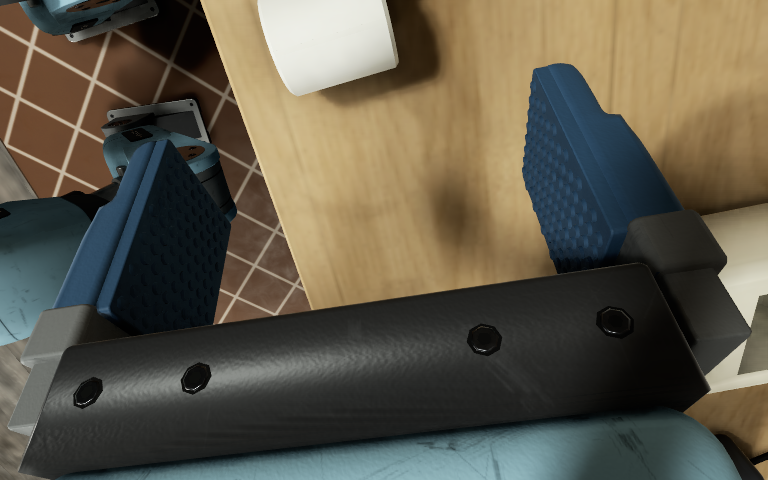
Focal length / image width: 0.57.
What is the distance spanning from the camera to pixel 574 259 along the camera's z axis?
0.10 metres

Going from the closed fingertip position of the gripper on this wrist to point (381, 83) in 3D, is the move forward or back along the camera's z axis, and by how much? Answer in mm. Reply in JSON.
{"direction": "forward", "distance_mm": 138}

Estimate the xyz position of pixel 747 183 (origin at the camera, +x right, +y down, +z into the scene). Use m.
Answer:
(0.256, -0.040, 0.314)

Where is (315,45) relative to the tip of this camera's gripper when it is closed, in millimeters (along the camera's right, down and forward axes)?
(-25, -67, 78)

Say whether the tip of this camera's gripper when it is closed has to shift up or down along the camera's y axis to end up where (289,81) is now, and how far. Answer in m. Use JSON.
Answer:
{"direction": "up", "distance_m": 0.054}

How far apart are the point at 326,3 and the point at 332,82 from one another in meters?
0.04

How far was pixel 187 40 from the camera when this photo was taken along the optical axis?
1.05 m

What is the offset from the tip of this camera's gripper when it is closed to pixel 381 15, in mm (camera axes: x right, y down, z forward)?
(6, -78, 73)

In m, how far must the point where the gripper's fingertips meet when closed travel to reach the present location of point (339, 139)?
0.16

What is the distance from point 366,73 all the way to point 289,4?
0.05 meters

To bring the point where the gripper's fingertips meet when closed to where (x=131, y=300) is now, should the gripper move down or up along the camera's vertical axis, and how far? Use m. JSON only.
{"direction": "down", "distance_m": 0.037}

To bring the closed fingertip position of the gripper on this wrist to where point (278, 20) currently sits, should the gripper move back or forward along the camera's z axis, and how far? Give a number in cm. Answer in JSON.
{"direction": "forward", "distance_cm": 7.4}

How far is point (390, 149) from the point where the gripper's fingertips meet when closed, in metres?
0.16

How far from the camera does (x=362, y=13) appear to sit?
0.20 m

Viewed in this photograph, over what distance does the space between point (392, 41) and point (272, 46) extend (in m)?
0.06

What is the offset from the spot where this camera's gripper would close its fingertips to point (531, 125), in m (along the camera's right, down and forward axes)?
(0.046, -0.007, -0.010)

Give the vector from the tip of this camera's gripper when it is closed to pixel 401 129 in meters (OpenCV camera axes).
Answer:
(0.018, -0.046, 0.152)

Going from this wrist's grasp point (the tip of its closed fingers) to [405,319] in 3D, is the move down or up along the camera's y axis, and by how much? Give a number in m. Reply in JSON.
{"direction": "down", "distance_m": 0.036}

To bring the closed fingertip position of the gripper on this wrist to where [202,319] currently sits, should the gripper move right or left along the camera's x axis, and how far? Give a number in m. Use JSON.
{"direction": "left", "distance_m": 0.042}

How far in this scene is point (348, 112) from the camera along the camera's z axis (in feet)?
0.90
